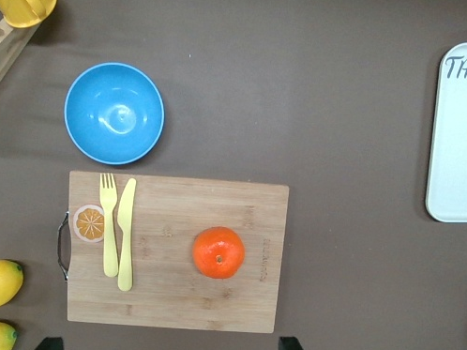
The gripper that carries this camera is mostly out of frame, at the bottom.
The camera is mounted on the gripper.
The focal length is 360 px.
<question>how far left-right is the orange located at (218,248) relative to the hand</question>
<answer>41 mm right</answer>
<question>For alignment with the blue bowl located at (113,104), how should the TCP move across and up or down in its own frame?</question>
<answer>108 mm left and 178 mm up</answer>
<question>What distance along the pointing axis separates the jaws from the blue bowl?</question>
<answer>375 mm</answer>
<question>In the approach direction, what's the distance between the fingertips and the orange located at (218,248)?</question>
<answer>332 mm</answer>
